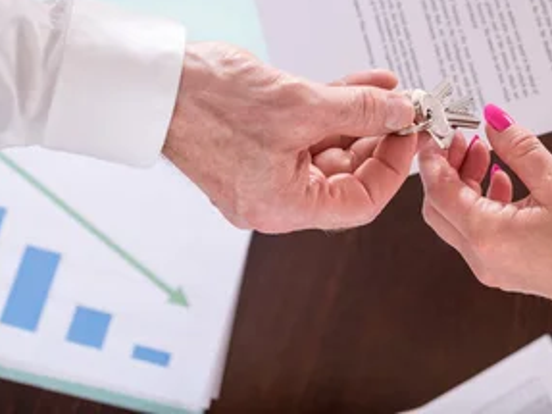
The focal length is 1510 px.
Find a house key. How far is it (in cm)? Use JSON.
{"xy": [441, 114], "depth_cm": 81.8}
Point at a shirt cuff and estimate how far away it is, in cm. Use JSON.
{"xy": [116, 85], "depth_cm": 77.9}
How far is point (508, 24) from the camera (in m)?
0.884
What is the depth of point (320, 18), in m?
0.885
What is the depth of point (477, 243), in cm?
80.7
